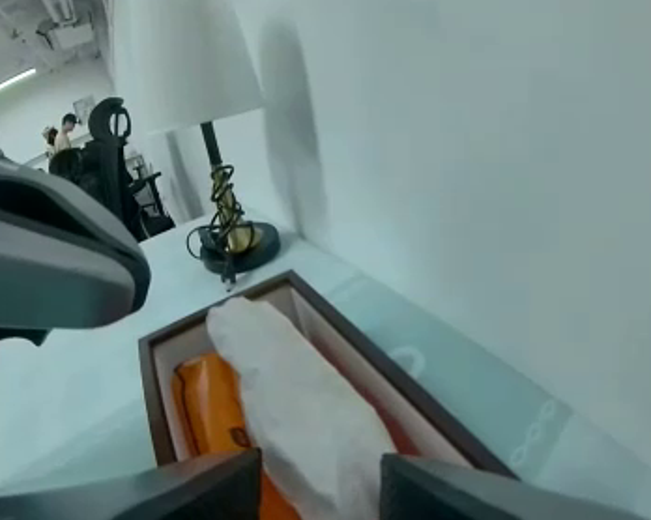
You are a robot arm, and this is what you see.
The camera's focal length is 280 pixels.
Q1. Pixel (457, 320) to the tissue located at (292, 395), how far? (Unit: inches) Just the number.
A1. 8.4

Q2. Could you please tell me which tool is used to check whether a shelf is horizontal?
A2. A spirit level

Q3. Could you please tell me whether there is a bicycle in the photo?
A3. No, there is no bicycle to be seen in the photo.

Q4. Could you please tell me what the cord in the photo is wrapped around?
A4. The cord is wrapped around the stem of the lamp.

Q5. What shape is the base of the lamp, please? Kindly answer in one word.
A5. Round

